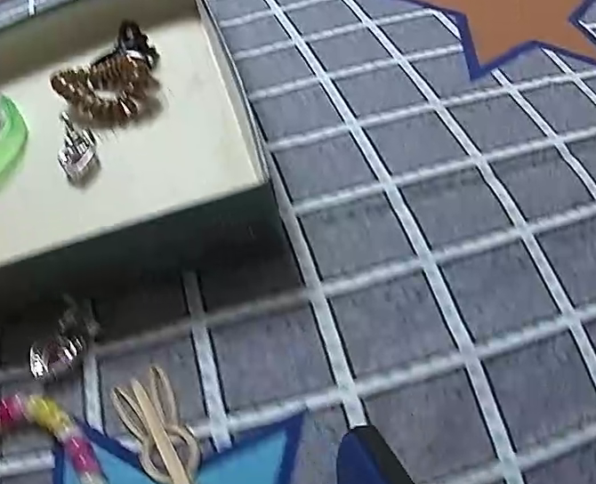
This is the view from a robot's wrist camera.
Q: Quick one: depth of the spot at pixel (186, 76) (mm)?
A: 283 millimetres
Q: Is it the spot at pixel (126, 149) or the spot at pixel (126, 460) that's farther from the camera?
A: the spot at pixel (126, 149)
Q: The spot at pixel (23, 70) and the spot at pixel (283, 157): which one is nearer to the camera?
A: the spot at pixel (283, 157)
Q: How far from the spot at pixel (186, 76) is the spot at pixel (126, 460) (mm)?
A: 202 millimetres
